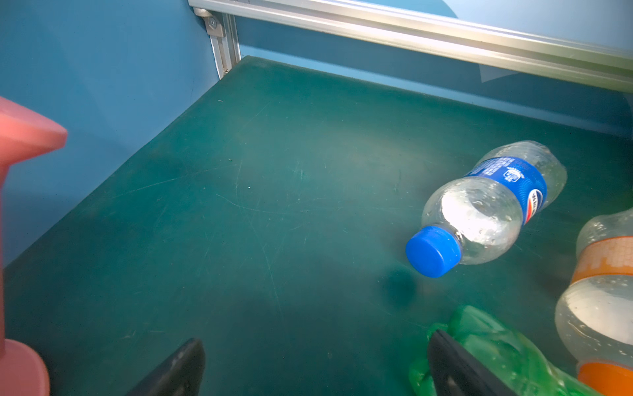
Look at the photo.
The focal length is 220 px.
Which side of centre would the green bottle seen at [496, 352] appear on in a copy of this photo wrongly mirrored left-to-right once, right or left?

Left.

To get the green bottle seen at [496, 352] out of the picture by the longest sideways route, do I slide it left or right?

Left.

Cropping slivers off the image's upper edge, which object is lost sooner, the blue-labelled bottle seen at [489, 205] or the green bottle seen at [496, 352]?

The blue-labelled bottle.

